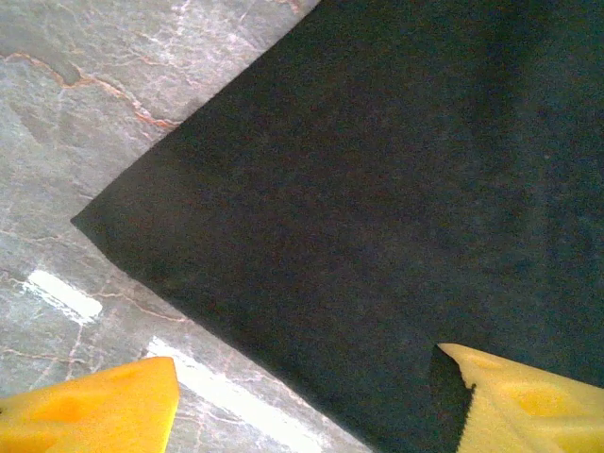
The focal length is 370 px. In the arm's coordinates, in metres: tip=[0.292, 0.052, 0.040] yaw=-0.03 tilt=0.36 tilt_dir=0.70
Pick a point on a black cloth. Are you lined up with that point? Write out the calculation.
Black cloth: pixel (384, 195)
Going straight down, the gripper lands at: (277, 314)
Gap right in the image: about 0.037 m
Gap up in the image: about 0.037 m
Image right, in the arm's axes = (cos(yaw), sin(yaw)) = (cos(-0.03), sin(-0.03)) = (1.000, -0.030)
Image up, in the arm's axes = (-sin(yaw), cos(yaw)) = (0.030, 1.000)
Move = gap right * image right + gap up * image up = 0.037 * (1.000, -0.030) + 0.037 * (0.030, 1.000) = (0.038, 0.036) m
New position = tip + move = (0.292, 0.052) + (0.038, 0.036) = (0.330, 0.088) m
Distance to move = sqrt(0.038^2 + 0.036^2) = 0.052 m
Lined up (within 0.02 m)? 0.052 >= 0.02, so no
